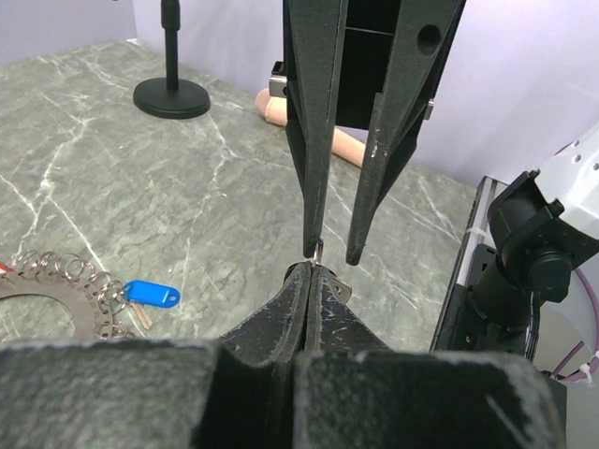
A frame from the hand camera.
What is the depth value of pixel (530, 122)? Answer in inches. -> 21.9in
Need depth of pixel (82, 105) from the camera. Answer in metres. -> 0.583m
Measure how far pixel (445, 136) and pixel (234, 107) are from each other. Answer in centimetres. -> 34.2cm
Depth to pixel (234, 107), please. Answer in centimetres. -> 66.0cm
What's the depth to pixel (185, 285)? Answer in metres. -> 0.383m
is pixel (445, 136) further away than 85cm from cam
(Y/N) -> N
